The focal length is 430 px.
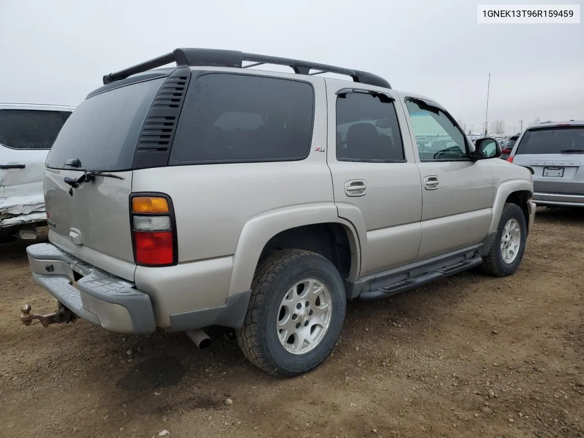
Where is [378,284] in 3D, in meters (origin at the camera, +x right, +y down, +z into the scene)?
(0.67, 0.50, 3.31)

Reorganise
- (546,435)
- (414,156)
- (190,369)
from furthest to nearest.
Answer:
(414,156), (190,369), (546,435)

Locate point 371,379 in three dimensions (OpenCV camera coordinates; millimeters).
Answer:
(513, 1037, 2758)

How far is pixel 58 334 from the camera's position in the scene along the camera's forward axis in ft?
11.3

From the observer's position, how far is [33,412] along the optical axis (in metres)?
2.48

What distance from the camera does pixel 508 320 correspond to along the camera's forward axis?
12.0 feet

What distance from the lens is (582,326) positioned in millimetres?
3482

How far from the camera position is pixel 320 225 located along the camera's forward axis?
2951mm

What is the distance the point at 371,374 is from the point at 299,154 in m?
1.52

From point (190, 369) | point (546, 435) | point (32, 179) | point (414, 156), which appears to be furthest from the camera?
point (32, 179)

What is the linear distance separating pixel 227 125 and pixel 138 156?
533 mm

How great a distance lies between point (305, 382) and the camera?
8.96 feet

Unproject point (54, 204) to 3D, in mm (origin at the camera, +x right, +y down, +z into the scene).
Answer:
(-1603, -100, 2887)

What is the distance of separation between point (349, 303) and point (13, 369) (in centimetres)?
271

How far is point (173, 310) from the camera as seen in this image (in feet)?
7.21

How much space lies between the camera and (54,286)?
9.05ft

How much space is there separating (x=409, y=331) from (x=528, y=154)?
5.78 m

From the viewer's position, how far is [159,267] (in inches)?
84.8

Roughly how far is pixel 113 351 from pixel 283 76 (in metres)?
2.31

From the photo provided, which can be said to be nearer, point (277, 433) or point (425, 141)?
point (277, 433)

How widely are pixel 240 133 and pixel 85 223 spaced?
1.05m

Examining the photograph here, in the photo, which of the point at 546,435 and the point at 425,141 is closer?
the point at 546,435

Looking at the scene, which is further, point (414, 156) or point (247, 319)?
point (414, 156)
